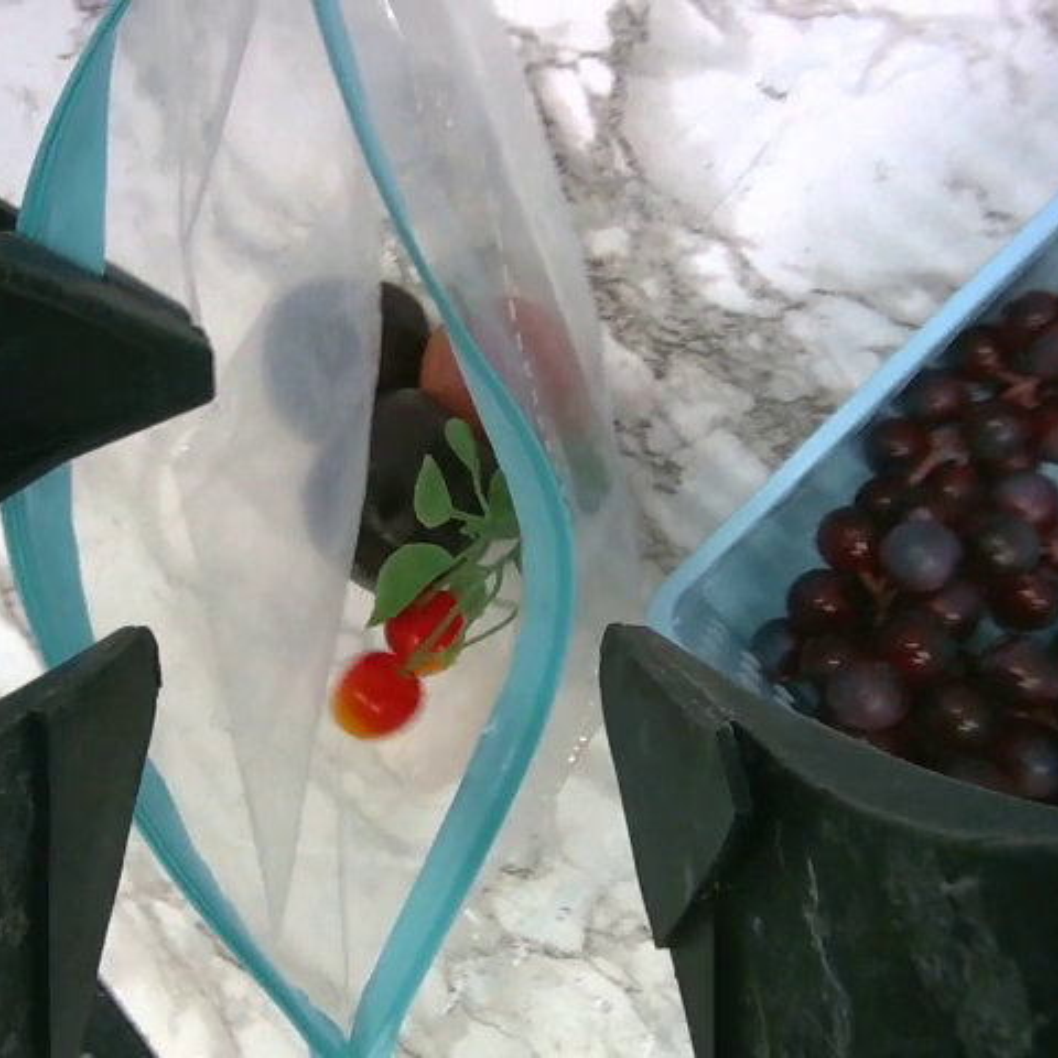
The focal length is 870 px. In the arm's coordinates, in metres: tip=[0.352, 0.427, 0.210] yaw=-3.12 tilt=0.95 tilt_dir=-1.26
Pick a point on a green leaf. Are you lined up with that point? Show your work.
Green leaf: pixel (430, 490)
Going straight down, the gripper lands at: (574, 587)
Offset right in the picture ≈ -0.037 m
Offset up in the picture ≈ 0.034 m
Picture right, in the arm's axes = (cos(yaw), sin(yaw)) = (cos(-3.12), sin(-3.12)) = (-1.000, -0.022)
Picture up, in the arm's axes = (-sin(yaw), cos(yaw)) = (0.022, -1.000)
Move = offset right × picture right + offset up × picture up = -0.037 × (-1.000, -0.022) + 0.034 × (0.022, -1.000) = (0.038, -0.033) m
New position = tip + move = (0.352, 0.427) + (0.038, -0.033) = (0.390, 0.394) m
Distance to move = √(0.038² + (-0.033)²) = 0.050 m
Lined up (within 0.02 m)? 0.050 ≥ 0.02, so no
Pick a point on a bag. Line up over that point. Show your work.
Bag: pixel (230, 142)
Going straight down, the gripper lands at: (574, 587)
Offset right in the picture ≈ -0.146 m
Offset up in the picture ≈ 0.190 m
Picture right, in the arm's axes = (cos(yaw), sin(yaw)) = (cos(-3.12), sin(-3.12)) = (-1.000, -0.022)
Picture up, in the arm's axes = (-sin(yaw), cos(yaw)) = (0.022, -1.000)
Move = offset right × picture right + offset up × picture up = -0.146 × (-1.000, -0.022) + 0.190 × (0.022, -1.000) = (0.150, -0.187) m
New position = tip + move = (0.352, 0.427) + (0.150, -0.187) = (0.502, 0.240) m
Distance to move = √(0.150² + (-0.187)²) = 0.240 m
Lined up to begin with (within 0.02 m)? 0.240 ≥ 0.02, so no
